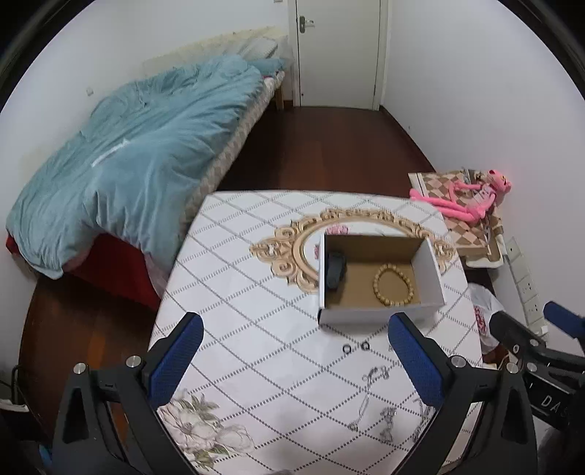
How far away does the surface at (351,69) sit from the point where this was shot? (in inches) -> approximately 65.6 inches
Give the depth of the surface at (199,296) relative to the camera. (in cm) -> approximately 35.2 centimetres
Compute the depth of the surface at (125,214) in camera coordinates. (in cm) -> approximately 33.2 centimetres
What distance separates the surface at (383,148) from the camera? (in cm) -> approximately 150.4 centimetres
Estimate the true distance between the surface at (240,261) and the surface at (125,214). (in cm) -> approximately 24.6 centimetres
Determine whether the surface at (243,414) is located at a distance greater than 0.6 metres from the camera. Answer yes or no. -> no
